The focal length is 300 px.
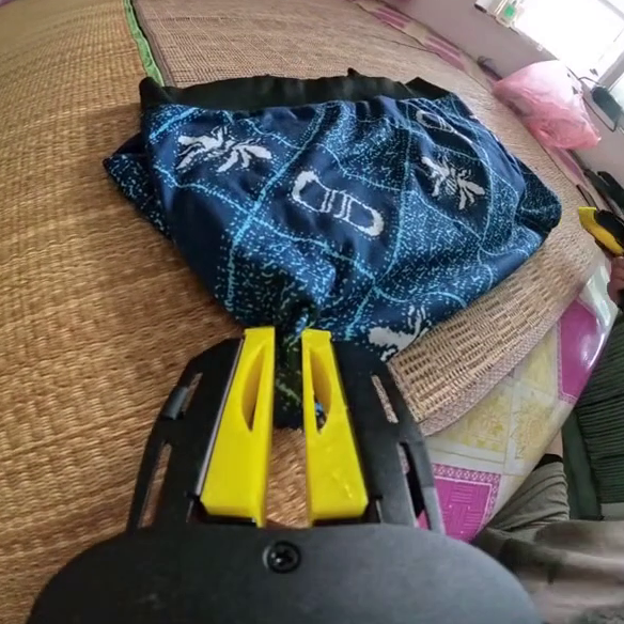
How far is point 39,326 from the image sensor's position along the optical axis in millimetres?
181

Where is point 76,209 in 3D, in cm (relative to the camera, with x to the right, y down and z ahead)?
(-22.5, -10.3, 23.0)

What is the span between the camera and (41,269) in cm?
19.7

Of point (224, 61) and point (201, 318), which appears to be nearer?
point (201, 318)

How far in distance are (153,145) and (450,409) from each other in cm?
37.6

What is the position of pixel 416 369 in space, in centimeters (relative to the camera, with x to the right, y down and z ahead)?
(9.8, 5.2, 27.3)

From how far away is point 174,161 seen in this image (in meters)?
0.24

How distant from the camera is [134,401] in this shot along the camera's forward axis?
7.38 inches

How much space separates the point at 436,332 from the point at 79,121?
49.9 centimetres

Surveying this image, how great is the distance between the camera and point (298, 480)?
0.20 metres

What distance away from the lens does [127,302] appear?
0.713ft

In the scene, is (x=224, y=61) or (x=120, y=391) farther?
(x=224, y=61)

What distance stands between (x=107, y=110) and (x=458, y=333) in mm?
513

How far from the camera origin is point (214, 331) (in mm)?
233

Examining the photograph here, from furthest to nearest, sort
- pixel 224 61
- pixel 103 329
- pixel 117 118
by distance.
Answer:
pixel 224 61
pixel 117 118
pixel 103 329

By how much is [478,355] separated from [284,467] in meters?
0.24

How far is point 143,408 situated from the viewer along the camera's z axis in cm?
18.8

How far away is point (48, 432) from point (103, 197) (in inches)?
8.69

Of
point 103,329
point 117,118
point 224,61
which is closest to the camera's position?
point 103,329

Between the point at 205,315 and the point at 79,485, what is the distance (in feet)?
0.53

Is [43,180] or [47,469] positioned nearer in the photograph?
[47,469]

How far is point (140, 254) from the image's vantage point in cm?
23.8

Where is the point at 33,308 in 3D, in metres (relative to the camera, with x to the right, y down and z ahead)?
(-0.227, -0.007, 0.184)
